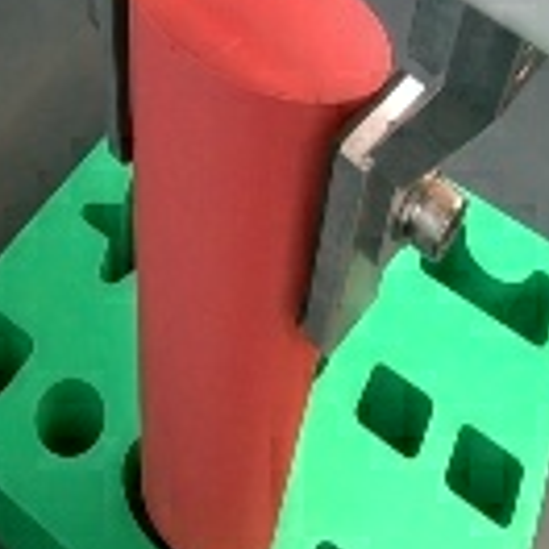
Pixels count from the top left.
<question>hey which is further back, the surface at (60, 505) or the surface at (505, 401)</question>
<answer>surface at (505, 401)</answer>
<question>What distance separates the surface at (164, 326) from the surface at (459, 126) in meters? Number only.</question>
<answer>0.078</answer>
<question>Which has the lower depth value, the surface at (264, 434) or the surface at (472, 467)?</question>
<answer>surface at (264, 434)</answer>
